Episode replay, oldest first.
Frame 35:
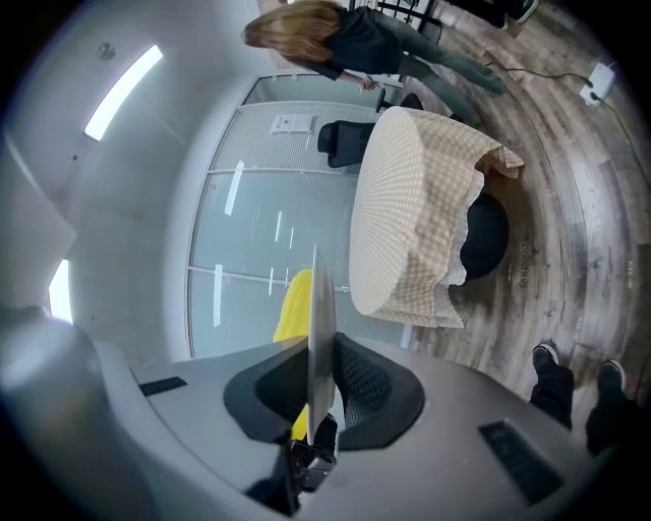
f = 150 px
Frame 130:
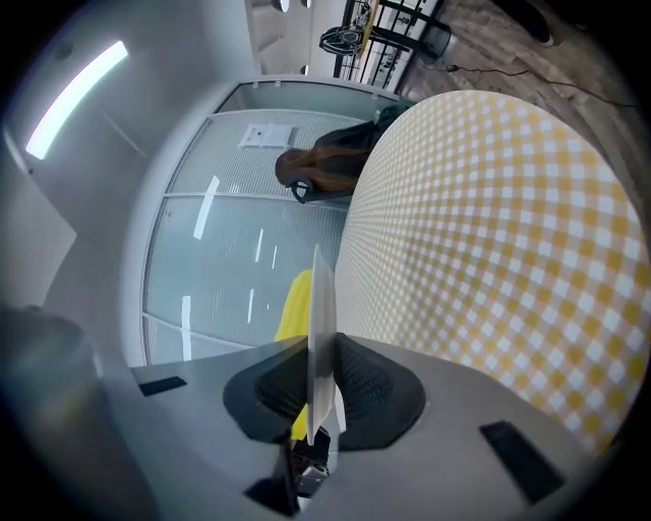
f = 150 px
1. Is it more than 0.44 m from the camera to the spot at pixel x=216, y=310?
yes
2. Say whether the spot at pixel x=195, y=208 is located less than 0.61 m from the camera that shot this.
no
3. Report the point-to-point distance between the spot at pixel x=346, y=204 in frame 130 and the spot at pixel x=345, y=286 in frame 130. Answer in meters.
0.71
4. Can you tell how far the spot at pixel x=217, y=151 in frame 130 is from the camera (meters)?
1.07
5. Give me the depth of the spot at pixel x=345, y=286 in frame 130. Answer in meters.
0.65
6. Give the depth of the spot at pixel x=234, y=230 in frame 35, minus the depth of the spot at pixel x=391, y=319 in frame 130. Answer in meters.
1.09
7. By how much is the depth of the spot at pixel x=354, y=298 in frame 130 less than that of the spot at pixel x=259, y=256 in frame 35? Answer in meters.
0.84
